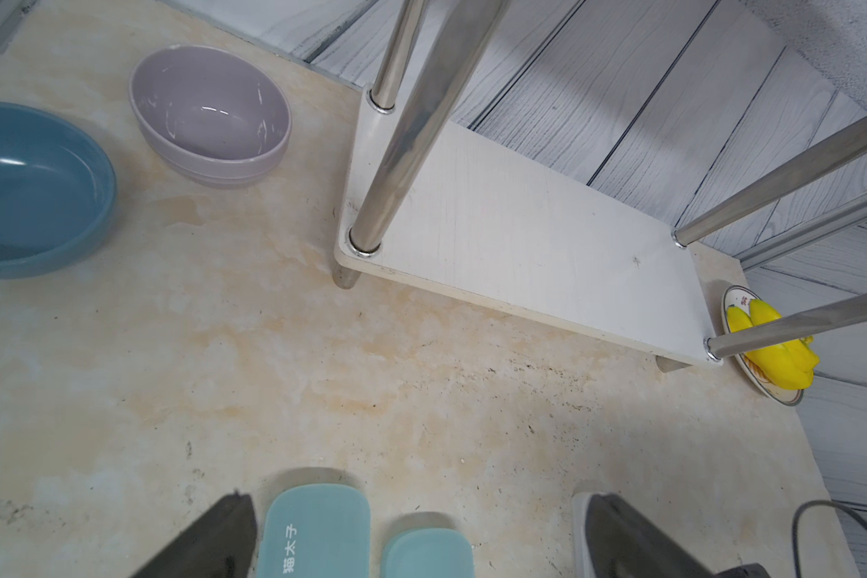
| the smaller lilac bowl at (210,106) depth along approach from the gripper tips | 29 cm. |
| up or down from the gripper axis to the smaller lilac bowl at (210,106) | Up. |
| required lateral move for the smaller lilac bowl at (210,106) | Left. |
